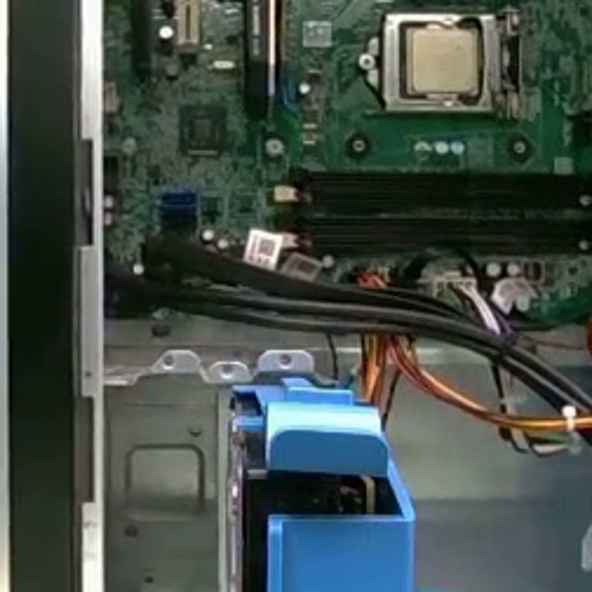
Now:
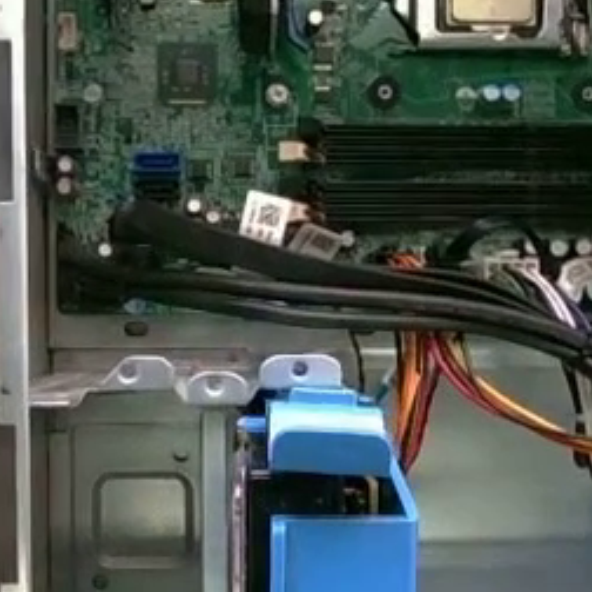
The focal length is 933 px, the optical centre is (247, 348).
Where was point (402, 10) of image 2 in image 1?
[373, 81]
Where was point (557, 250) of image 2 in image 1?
[492, 271]
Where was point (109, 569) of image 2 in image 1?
[138, 521]
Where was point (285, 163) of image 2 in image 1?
[279, 202]
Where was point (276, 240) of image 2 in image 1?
[271, 265]
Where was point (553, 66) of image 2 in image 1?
[491, 126]
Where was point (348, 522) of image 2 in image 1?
moved
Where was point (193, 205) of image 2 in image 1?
[207, 234]
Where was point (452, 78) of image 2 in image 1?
[411, 135]
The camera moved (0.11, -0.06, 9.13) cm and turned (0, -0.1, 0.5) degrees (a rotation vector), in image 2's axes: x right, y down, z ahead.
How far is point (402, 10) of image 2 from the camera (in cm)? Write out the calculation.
Same point in image 1: (373, 81)
Lens distortion: small
Corrected for the turn = (373, 81) rotated by (0, 0.1, -0.5) degrees = (372, 80)
Parallax in y = 80 - 10 = 70 px
Pixels from centre = 80 - 348 = -268 px
Depth = (focal length · move down - pixels from centre · move ahead) / parallax = (933 · (-0.06) - (-268) · 9.13) / 70 = (-55.98 - (-2446.84)) / 70 = 2390.86 / 70 = 34.2 cm
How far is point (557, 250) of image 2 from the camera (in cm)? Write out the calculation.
Same point in image 1: (492, 271)
Lens distortion: small
Corrected for the turn = (492, 271) rotated by (0, 0.1, -0.5) degrees = (493, 269)
Parallax in x = 493 - 557 = -64 px
Pixels from centre = 493 - 247 = 246 px
Depth = (focal length · move right - pixels from centre · move ahead) / parallax = (933 · 0.11 - 246 · 9.13) / (-64) = (102.63 - 2245.98) / (-64) = -2143.35 / (-64) = 33.5 cm
